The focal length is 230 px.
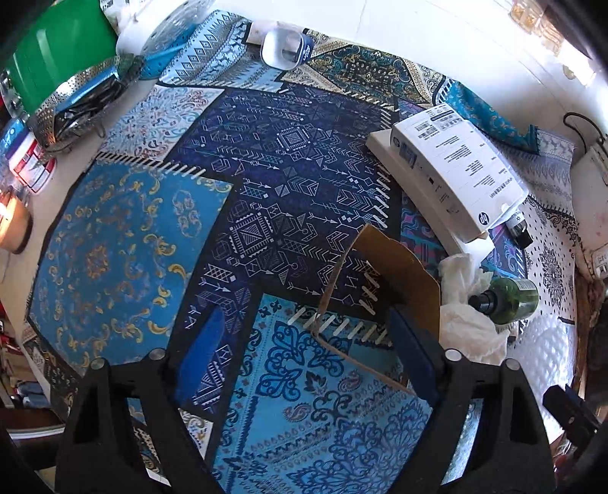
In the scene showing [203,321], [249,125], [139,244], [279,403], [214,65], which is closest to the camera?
[203,321]

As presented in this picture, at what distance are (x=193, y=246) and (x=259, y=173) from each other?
7.8cm

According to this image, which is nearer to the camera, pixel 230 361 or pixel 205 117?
pixel 230 361

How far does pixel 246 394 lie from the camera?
0.118 meters

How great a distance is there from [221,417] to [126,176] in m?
0.215

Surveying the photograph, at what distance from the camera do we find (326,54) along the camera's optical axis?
0.910 ft

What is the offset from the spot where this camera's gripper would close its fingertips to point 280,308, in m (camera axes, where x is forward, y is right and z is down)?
(0.012, -0.016, 0.005)

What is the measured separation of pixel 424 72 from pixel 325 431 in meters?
0.453

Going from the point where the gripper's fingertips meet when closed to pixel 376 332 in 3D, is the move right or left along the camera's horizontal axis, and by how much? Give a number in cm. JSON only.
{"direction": "right", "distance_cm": 4.8}

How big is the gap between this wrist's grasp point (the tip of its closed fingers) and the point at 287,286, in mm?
23

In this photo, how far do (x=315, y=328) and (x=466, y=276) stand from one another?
4.57 inches

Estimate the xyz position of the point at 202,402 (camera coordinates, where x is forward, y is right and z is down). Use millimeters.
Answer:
(111, -65, 99)

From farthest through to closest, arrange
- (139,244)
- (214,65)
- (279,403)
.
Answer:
(214,65) → (139,244) → (279,403)

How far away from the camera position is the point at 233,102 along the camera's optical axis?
0.219 metres

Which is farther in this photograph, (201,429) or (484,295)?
(484,295)

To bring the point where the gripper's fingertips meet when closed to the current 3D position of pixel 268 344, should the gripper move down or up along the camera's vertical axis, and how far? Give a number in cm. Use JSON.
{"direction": "down", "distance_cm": 2.6}

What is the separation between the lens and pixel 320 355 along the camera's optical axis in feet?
0.440

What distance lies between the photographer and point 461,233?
154mm

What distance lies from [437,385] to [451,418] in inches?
0.71

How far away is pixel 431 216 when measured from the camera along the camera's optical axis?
0.581ft

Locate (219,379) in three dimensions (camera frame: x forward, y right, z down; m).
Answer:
(0.120, -0.053, 0.083)

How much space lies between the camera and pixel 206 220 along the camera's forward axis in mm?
160

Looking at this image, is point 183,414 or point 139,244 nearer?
point 183,414

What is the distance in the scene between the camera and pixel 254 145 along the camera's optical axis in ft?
0.635

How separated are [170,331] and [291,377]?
0.083 m

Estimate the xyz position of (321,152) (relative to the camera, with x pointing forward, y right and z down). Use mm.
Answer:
(199, 14, -83)

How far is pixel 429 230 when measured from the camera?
0.181 meters
